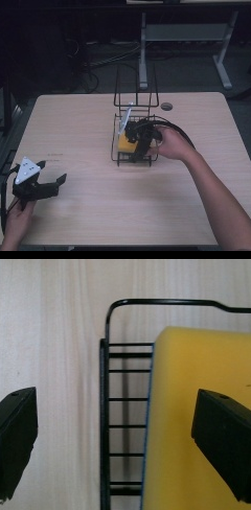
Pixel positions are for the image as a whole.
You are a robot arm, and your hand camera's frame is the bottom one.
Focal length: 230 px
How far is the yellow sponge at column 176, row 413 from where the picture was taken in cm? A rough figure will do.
12

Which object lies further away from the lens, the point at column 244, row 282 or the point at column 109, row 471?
point at column 244, row 282

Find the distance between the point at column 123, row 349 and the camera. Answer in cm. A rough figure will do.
18

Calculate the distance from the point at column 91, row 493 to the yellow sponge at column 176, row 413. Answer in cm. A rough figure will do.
10

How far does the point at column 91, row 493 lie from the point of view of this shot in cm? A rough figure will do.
17

